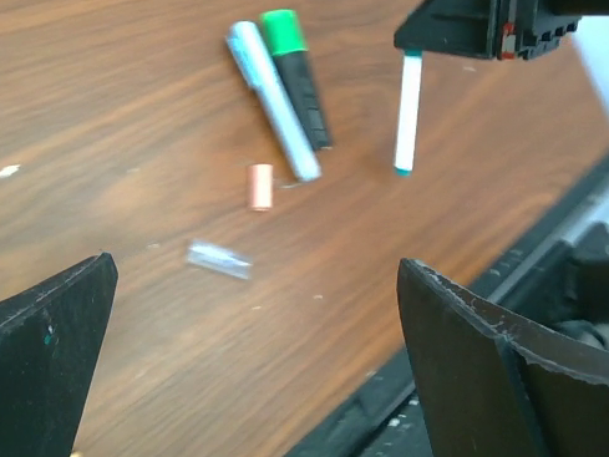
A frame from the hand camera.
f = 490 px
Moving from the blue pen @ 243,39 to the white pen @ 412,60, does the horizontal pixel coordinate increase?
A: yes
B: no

A

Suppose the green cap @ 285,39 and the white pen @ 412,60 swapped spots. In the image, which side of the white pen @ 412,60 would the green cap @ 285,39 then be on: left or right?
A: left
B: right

B

